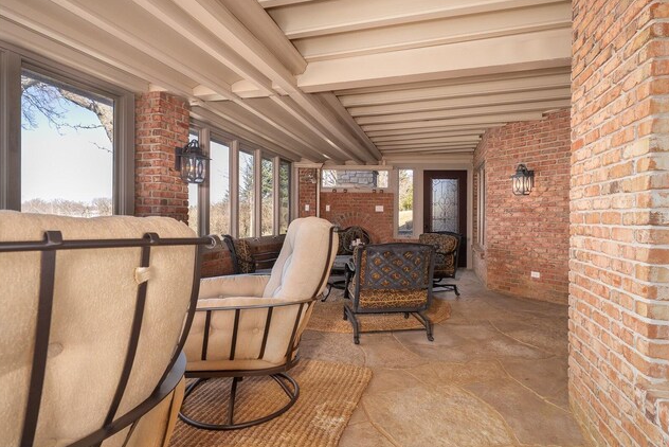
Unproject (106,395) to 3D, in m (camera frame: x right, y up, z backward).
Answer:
(-0.48, -0.36, -0.73)

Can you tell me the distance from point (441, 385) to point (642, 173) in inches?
66.6

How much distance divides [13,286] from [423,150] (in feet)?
23.7

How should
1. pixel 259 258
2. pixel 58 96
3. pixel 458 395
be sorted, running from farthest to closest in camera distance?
pixel 259 258, pixel 58 96, pixel 458 395

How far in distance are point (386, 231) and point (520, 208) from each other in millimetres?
3281

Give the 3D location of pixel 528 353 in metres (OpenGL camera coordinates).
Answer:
(1.61, -1.07, -2.88)

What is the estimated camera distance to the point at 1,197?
7.98 ft

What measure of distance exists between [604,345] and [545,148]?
3823 mm

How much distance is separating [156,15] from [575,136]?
2571mm

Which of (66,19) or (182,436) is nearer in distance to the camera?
(182,436)

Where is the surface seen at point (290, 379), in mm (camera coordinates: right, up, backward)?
(-289, -1030, -2299)

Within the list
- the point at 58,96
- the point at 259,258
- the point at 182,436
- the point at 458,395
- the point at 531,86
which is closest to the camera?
the point at 182,436

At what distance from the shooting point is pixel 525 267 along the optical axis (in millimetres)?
4937

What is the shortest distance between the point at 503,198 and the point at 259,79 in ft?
12.8

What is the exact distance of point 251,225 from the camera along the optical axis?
6114 millimetres

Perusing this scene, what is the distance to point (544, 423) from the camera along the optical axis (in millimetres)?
1907

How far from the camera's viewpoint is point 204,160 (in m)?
3.81

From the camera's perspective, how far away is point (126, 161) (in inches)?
135

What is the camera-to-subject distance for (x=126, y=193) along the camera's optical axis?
343 centimetres

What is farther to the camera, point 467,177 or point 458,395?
point 467,177

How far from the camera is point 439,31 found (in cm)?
266

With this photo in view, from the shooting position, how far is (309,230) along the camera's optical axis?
1.98 metres
